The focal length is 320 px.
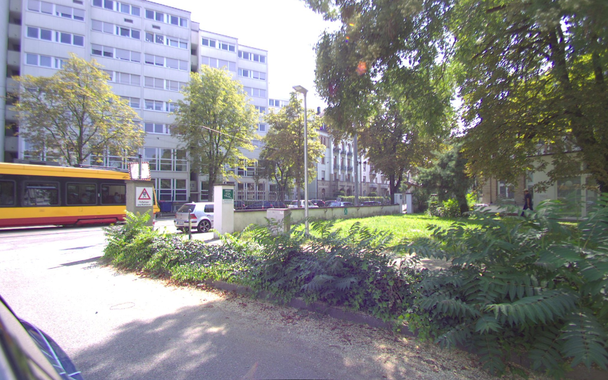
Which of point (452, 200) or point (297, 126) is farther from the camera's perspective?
point (297, 126)

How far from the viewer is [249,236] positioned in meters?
10.7

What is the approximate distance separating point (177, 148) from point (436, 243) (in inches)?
1512

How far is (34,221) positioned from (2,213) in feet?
4.22

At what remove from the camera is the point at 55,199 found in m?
16.8

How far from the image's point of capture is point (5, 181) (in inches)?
628

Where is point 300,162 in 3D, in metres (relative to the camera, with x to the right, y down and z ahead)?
(0.12, -1.78, 22.06)

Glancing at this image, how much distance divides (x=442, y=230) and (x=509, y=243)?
10.2 feet

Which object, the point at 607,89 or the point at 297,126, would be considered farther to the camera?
the point at 297,126

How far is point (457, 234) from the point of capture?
9.24m

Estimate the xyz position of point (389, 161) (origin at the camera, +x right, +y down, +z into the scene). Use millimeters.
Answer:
(8435, -2494, 29596)

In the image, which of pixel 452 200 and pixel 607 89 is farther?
pixel 452 200

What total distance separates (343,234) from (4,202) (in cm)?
1655

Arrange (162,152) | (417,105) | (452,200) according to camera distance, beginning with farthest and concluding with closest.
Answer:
(162,152), (452,200), (417,105)

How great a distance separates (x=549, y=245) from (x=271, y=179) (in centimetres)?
4211

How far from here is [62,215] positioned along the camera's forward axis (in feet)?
55.8

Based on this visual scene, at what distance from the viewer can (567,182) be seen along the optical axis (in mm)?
19487

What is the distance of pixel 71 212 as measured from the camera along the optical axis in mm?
17346

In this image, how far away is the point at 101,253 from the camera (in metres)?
8.44

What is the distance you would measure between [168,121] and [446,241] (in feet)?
128

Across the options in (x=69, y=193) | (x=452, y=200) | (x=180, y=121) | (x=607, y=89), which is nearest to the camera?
(x=607, y=89)

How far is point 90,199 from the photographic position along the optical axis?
18.2 m

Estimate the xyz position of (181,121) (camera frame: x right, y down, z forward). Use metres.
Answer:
(-15.22, -8.50, 40.73)
